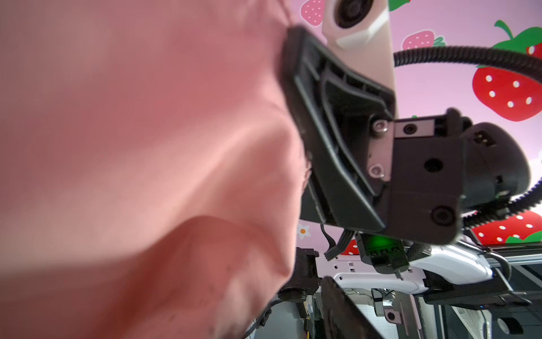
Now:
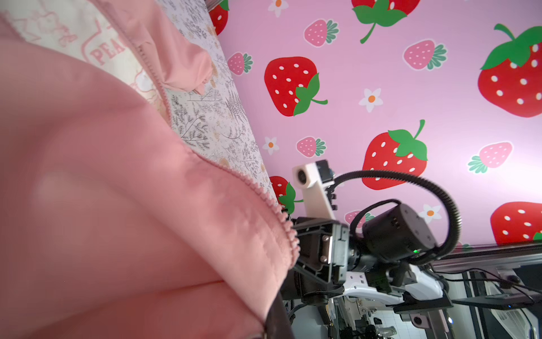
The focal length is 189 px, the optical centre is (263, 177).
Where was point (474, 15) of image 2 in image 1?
[477, 9]
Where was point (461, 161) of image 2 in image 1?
hidden
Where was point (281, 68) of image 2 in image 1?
hidden
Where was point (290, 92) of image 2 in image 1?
hidden
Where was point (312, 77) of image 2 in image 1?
hidden
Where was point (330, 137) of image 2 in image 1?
hidden
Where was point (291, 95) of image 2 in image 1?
hidden
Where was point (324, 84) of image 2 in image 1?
hidden
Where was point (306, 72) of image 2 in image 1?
hidden
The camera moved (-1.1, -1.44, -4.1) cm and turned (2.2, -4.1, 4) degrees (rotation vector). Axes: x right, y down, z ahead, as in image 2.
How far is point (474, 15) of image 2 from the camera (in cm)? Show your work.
Match in image 1: (477, 9)
Lens distortion: small, but non-square pixels can throw off triangulation
Depth by eye ≈ 45.7 cm
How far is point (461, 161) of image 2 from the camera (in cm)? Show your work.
Match in image 1: hidden, so can't triangulate
Depth by eye ≈ 53.4 cm
